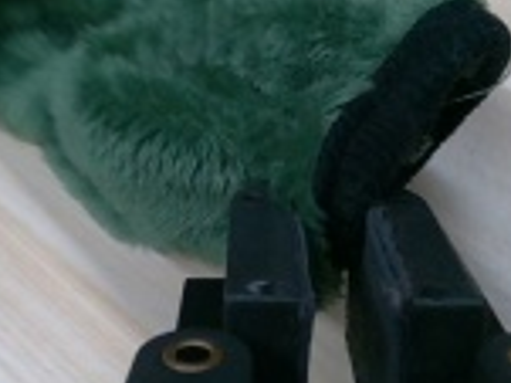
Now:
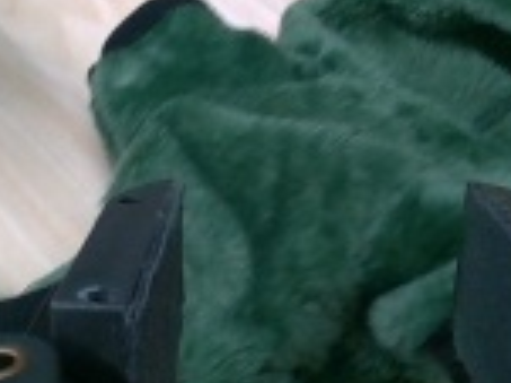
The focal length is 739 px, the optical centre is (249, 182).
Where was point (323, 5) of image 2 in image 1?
out of view
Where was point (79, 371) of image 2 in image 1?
on the gripper
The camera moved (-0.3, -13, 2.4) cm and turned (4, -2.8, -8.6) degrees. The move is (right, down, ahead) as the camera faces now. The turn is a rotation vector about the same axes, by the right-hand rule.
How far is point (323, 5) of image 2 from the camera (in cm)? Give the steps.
Match in image 1: out of view, so can't triangulate
Depth ≈ 24.7 cm
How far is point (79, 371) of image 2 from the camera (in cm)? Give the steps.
Match in image 1: it moves with the camera, so can't triangulate
Depth ≈ 7.1 cm
